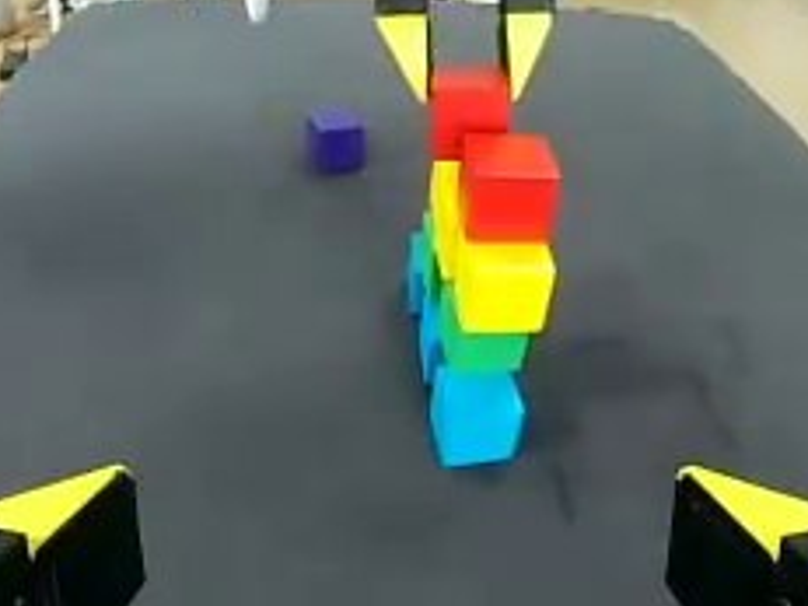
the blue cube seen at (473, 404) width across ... 4 centimetres
